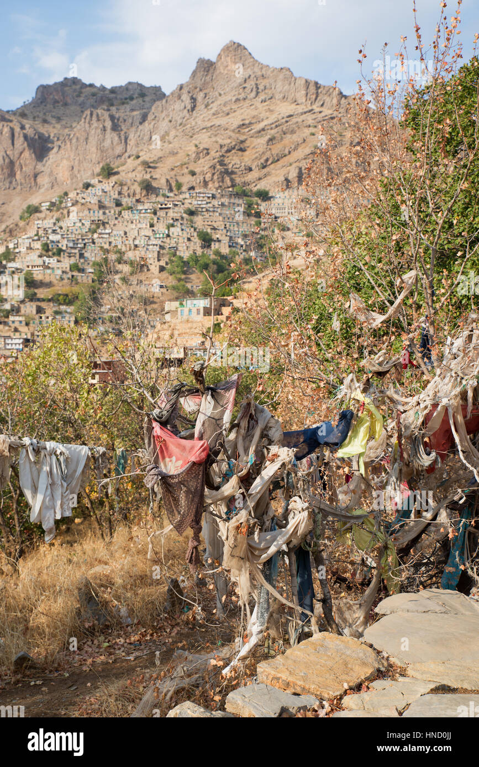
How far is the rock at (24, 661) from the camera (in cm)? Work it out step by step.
Opposite edges: (13, 663), (39, 663)
Actual span ~ 28.4 cm
Span in pixels = 39 - 13 = 26 px
Focal length ~ 590 px
Depth = focal length * actual span / span in pixels = 590 * 28.4 / 26 = 644.5 cm
